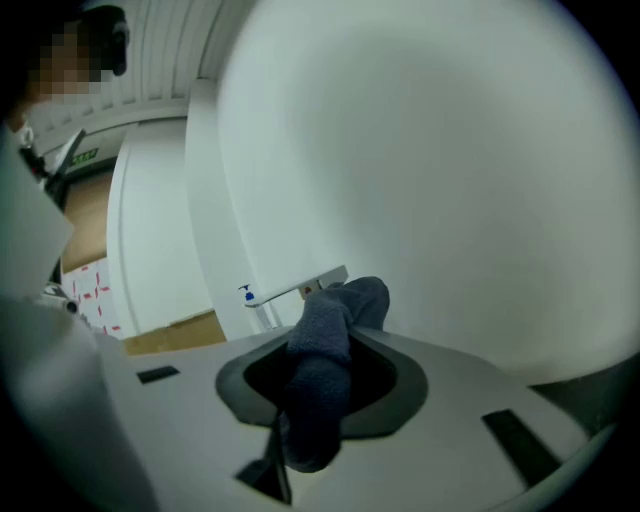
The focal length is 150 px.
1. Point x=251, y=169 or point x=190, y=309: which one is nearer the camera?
point x=251, y=169
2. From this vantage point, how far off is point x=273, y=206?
~35.1 centimetres
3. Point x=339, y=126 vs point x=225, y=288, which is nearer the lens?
point x=339, y=126
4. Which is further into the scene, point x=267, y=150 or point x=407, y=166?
point x=267, y=150
